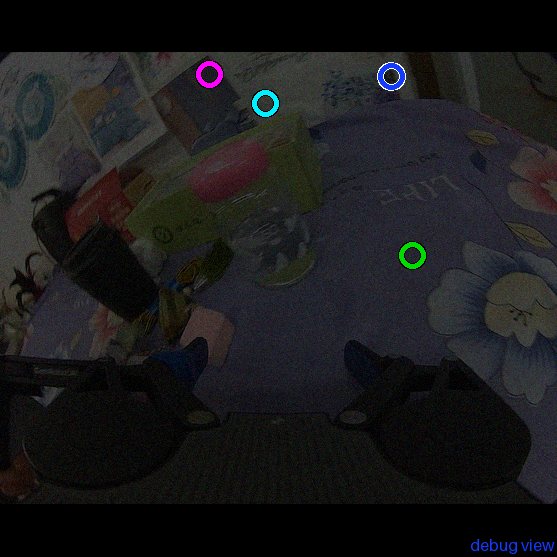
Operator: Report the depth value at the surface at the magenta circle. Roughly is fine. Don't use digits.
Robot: Three hundred fifty-six millimetres
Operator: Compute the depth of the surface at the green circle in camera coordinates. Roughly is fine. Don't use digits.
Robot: One hundred ninety-one millimetres
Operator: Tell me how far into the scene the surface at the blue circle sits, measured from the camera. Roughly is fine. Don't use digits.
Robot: Three hundred sixty-two millimetres
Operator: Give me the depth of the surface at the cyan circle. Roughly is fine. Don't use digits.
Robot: Four hundred twenty-four millimetres
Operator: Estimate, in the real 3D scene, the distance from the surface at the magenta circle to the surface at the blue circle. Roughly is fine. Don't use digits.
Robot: Three hundred fifty-three millimetres
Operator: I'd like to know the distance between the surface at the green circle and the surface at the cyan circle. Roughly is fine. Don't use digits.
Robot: Four hundred twenty millimetres
